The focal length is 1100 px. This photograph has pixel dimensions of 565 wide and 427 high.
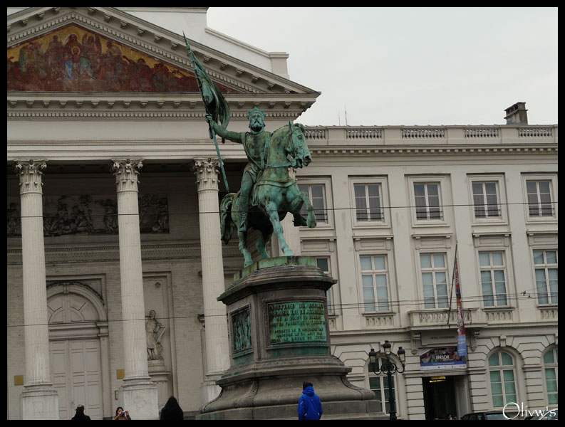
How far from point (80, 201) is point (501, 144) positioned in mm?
20122

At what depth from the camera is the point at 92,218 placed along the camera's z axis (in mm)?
51406

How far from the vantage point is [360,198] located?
168 ft

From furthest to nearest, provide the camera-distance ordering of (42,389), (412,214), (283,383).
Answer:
(412,214) → (42,389) → (283,383)

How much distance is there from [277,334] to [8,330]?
1315 inches

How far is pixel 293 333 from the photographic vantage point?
18125 millimetres

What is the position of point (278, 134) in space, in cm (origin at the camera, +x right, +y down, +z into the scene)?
(-8, -141, 1959)

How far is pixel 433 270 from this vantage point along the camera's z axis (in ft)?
168

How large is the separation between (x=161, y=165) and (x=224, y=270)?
576 centimetres

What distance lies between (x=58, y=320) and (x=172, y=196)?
7897mm

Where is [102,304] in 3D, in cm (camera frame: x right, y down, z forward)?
(-834, 420, 5081)

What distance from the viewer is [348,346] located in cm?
4966

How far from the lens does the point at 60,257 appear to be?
167 ft

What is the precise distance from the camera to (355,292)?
50156 millimetres

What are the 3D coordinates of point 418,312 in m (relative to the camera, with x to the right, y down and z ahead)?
(6.16, 4.50, 49.69)

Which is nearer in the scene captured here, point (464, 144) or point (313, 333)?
point (313, 333)

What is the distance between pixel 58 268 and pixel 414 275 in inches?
650

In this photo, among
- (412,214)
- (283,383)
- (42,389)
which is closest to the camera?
(283,383)

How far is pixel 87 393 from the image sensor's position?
49719 millimetres

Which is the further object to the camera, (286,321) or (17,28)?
(17,28)

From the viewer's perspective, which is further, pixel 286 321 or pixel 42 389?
pixel 42 389

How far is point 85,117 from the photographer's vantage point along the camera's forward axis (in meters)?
46.2

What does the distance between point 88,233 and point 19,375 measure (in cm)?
737
